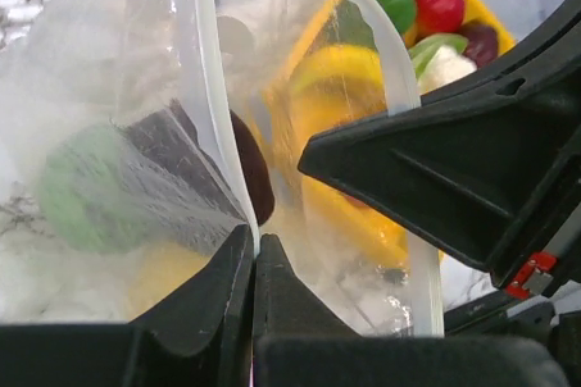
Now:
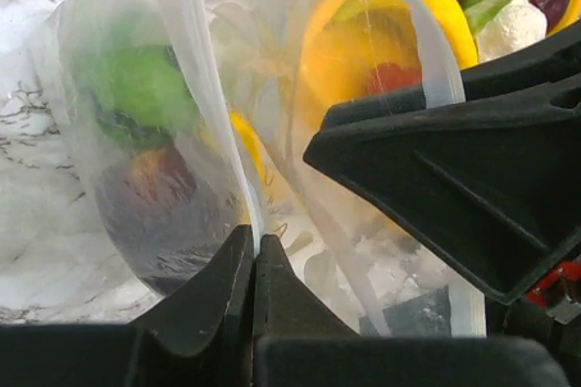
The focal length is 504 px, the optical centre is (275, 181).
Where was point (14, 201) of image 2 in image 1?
[39, 265]
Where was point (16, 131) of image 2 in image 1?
[37, 209]
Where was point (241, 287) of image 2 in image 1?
on the gripper
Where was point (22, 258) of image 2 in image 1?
[47, 310]
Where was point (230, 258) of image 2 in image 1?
on the gripper
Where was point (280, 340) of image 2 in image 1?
on the gripper
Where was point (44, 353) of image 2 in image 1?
on the gripper
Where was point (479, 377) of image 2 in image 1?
on the gripper
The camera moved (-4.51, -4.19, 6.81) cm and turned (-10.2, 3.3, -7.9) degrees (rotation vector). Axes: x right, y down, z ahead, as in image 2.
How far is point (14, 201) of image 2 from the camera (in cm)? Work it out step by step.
Match in image 1: (39, 265)
Lens distortion: small
Corrected for the turn = (39, 265) rotated by (10.2, -3.3, 7.9) degrees = (1, 140)
Disparity in y = 140 - 201 = -61 px
Pixels from centre = 140 - 181 = -41 px
Depth = (focal length · move down - pixels from centre · move ahead) / disparity = (504 · (-4.19) - (-41) · 6.81) / (-61) = (-2111.76 - (-279.21)) / (-61) = -1832.55 / (-61) = 30.0 cm
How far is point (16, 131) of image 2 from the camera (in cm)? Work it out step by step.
Match in image 1: (37, 209)
Lens distortion: small
Corrected for the turn = (37, 209) rotated by (10.2, -3.3, 7.9) degrees = (2, 82)
Disparity in y = 82 - 131 = -49 px
Pixels from centre = 82 - 181 = -99 px
Depth = (focal length · move down - pixels from centre · move ahead) / disparity = (504 · (-4.19) - (-99) · 6.81) / (-49) = (-2111.76 - (-674.19)) / (-49) = -1437.57 / (-49) = 29.3 cm
